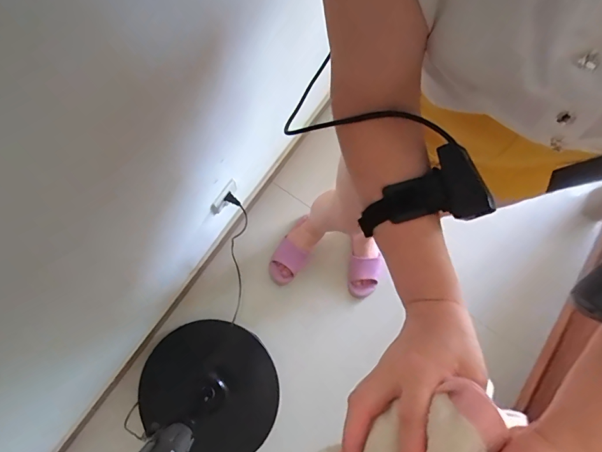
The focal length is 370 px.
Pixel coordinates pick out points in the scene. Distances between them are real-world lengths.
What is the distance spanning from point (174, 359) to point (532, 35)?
106.8 centimetres

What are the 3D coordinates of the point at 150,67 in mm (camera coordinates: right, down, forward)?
(-166, -174, 395)

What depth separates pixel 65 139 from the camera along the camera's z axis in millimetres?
330

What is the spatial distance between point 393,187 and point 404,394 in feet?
0.586

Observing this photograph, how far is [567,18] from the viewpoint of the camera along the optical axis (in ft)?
0.706

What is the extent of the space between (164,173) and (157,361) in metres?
0.665

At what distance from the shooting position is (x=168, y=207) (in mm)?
690

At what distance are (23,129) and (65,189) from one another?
130 millimetres

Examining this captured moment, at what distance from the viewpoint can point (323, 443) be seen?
1.025m

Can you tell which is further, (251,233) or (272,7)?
(251,233)

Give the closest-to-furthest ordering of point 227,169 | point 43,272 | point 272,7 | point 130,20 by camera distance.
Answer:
point 130,20 < point 43,272 < point 272,7 < point 227,169

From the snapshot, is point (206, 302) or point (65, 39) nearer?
point (65, 39)

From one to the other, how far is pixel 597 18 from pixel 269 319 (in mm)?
1079

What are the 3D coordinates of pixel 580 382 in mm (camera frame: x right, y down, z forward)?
(188, 107, 281)

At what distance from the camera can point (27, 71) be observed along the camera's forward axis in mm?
221

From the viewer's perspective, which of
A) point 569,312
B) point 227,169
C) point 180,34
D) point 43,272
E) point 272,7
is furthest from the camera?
point 569,312

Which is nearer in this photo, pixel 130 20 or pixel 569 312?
pixel 130 20

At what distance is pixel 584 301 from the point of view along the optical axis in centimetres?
27.4

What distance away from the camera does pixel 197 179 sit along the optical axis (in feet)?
2.375

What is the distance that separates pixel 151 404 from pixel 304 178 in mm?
825

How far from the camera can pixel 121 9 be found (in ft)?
0.966

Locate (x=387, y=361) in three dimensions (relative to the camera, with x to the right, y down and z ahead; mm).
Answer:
(73, 118, 336)

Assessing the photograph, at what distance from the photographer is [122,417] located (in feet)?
3.489
